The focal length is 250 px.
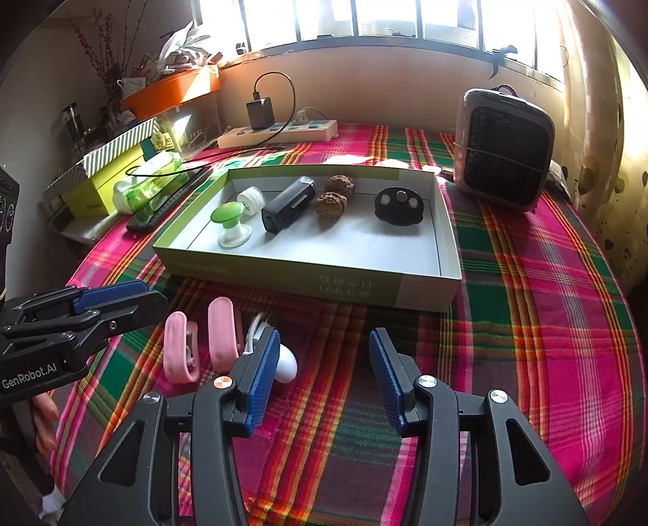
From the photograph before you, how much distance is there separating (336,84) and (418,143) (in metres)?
0.249

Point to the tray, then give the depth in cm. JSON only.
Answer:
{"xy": [316, 279], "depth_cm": 15.9}

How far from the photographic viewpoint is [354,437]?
0.366ft

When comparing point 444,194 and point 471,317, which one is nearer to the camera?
point 471,317

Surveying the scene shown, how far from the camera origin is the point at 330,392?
0.131m

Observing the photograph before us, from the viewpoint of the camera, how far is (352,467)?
0.327 feet

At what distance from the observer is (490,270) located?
17.6 cm

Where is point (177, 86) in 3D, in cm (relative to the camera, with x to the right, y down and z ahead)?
(-31.8, -40.5, 36.3)

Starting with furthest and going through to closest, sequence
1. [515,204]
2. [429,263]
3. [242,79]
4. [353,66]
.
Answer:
[242,79], [353,66], [515,204], [429,263]

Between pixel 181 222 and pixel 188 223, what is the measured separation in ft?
0.037

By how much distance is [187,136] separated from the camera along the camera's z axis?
486 millimetres

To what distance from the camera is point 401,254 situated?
197mm

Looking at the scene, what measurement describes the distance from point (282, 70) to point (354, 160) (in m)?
0.379

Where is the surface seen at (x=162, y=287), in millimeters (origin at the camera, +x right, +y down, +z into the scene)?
(-151, 15, 200)

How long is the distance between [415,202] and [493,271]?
9.5cm

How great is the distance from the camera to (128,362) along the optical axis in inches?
5.82

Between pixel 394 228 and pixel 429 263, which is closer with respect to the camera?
pixel 429 263

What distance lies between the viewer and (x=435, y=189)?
21.5 cm
